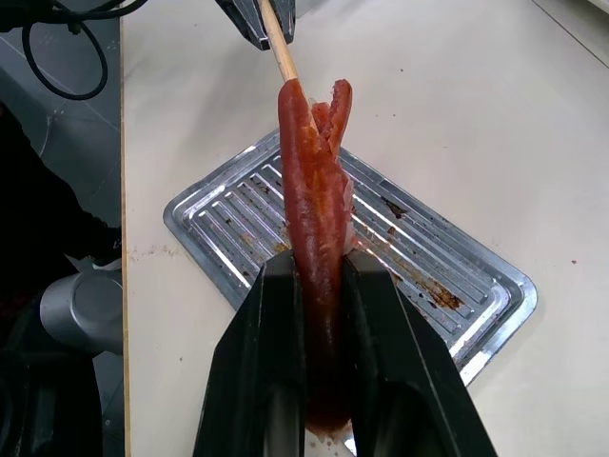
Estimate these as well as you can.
Quick check: how far is pixel 299,242 from pixel 108,341? Answer in cm.
Approx. 38.0 cm

Tell me how far into the scene pixel 299,242 sits, measured from the camera. Answer in cm.
Approx. 8.7 cm

Need depth of pixel 338,131 from the camera. Answer in cm.
Approx. 10.4 cm

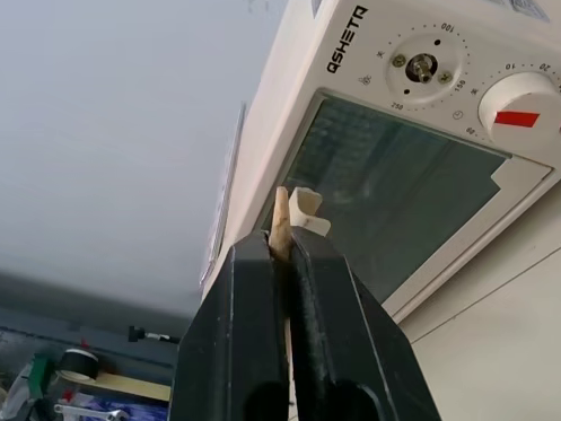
Quick check: how far is pixel 489,191 from pixel 435,150? Answer in cm.
Approx. 5.0 cm

Tell me how far into the scene pixel 516,22 sits, measured from the camera. Answer in cm.
Approx. 22.9 cm

Need depth of pixel 3,326 from the camera. Answer in cm.
Approx. 107.7 cm

